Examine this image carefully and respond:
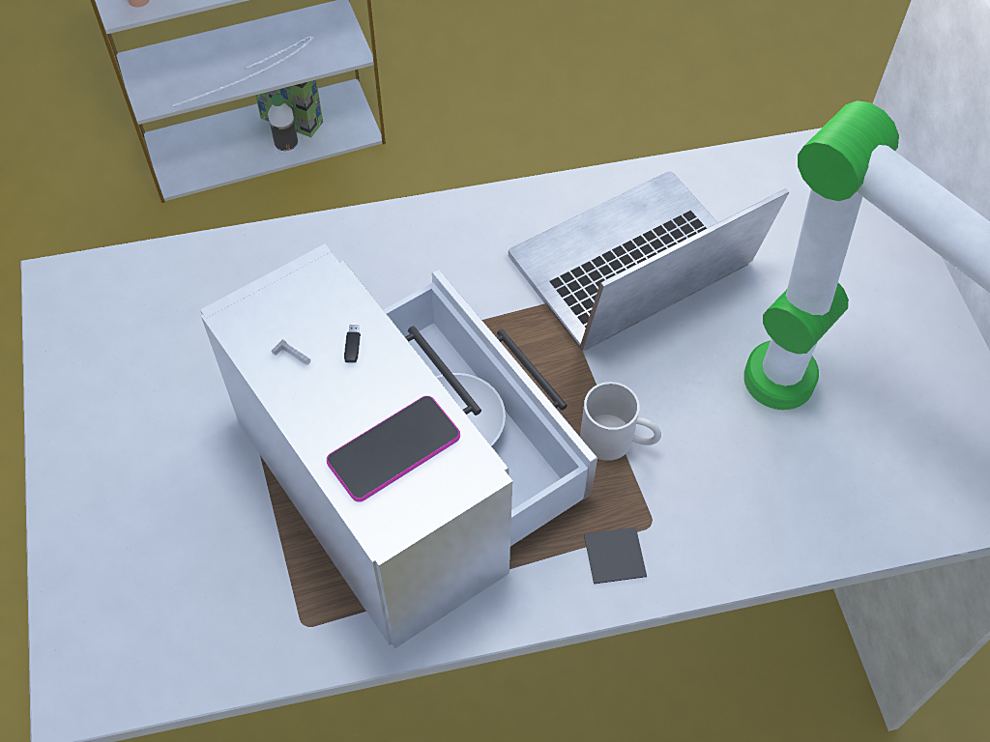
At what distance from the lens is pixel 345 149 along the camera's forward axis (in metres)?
3.228

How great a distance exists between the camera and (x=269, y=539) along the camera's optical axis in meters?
1.628

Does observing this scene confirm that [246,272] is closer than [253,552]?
No

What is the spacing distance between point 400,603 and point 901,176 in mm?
744

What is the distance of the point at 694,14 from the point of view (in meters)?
3.521

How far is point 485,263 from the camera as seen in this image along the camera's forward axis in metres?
1.871

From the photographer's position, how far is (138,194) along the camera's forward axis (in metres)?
3.158

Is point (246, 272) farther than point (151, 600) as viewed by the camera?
Yes

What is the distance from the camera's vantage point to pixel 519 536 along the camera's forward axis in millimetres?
1602

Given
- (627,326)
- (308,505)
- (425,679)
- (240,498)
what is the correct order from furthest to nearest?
(425,679)
(627,326)
(240,498)
(308,505)

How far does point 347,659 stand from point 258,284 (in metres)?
0.484

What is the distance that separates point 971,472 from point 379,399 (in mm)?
838

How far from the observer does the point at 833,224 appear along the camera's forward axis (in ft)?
4.686

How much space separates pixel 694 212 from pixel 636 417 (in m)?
0.436

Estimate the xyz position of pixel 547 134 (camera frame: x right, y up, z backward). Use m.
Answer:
(0.141, 0.632, -3.274)

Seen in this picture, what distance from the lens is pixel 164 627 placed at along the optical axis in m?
1.563

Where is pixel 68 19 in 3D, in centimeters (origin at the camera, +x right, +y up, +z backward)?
(-121.9, 100.4, -349.6)
